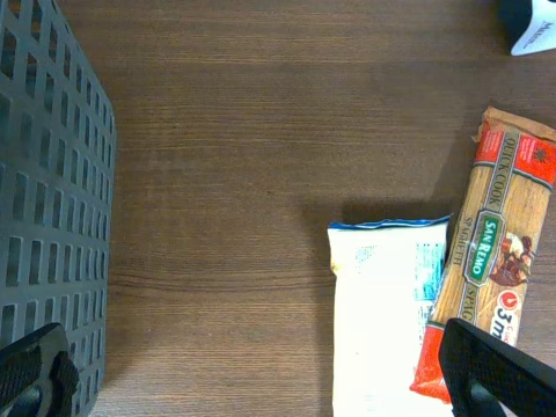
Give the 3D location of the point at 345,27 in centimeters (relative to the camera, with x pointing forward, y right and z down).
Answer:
(47.1, 8.4, -22.6)

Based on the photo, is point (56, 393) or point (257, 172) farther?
point (257, 172)

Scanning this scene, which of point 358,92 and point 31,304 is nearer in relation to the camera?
point 31,304

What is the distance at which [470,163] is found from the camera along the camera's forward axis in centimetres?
44.7

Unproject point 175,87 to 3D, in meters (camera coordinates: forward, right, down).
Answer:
(0.448, -0.124, -0.146)

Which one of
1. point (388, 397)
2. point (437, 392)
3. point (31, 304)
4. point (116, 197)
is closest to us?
point (31, 304)

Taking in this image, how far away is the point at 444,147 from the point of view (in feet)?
1.474

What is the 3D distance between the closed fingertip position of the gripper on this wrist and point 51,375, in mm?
48

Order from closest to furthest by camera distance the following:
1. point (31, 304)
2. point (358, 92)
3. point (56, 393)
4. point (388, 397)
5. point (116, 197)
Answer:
point (56, 393)
point (31, 304)
point (388, 397)
point (116, 197)
point (358, 92)

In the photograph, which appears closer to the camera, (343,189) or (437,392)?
(437,392)

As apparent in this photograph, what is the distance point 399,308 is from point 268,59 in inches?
12.68

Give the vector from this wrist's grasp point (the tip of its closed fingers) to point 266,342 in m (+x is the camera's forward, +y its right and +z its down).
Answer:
(0.307, -0.006, 0.109)

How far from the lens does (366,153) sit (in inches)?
17.48

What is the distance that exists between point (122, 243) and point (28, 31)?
24.5 centimetres

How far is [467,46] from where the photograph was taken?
1.553ft

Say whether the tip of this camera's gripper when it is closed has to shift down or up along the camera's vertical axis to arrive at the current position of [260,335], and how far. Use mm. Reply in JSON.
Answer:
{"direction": "down", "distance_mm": 102}

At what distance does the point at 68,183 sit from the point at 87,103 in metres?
0.085

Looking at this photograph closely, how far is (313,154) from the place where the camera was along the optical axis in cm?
44.1

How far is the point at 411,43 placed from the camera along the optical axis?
47.1 cm

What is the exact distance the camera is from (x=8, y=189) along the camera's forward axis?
0.197 metres

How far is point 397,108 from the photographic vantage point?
1.493 ft

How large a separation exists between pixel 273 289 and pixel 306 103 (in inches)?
8.67

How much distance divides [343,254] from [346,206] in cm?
6.5

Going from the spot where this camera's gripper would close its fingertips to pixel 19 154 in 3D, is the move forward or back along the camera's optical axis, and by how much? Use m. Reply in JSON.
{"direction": "forward", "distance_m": 0.113}

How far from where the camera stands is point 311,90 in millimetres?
455

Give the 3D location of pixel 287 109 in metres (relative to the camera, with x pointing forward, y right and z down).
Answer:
(0.449, 0.011, -0.118)

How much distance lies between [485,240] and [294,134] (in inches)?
9.10
